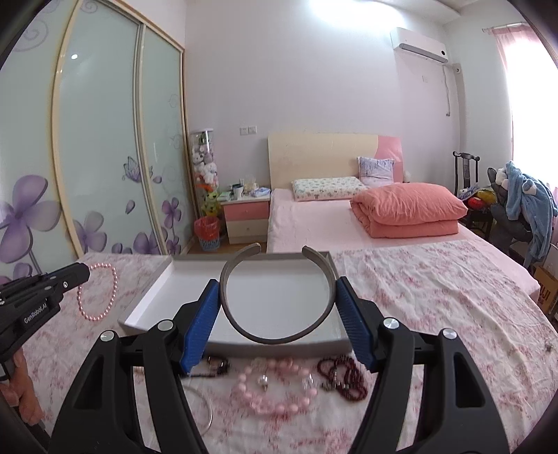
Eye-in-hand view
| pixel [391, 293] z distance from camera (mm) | 306 |
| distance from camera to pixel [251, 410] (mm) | 158 |
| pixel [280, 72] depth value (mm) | 1827 |
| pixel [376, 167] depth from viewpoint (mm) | 1971 |
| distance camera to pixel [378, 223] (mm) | 1105 |
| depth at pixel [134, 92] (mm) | 1097 |
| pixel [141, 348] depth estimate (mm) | 61 |
